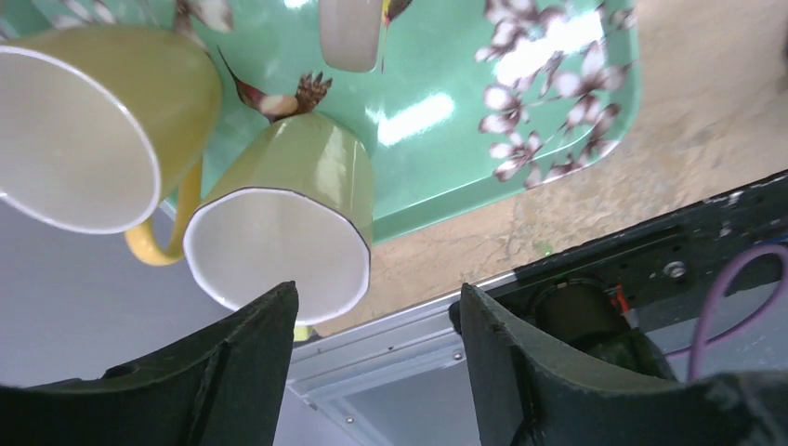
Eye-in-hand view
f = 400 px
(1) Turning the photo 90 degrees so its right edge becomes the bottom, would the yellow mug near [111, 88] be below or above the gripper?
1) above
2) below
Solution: 1
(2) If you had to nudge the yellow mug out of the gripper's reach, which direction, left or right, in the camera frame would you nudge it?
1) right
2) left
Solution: 2
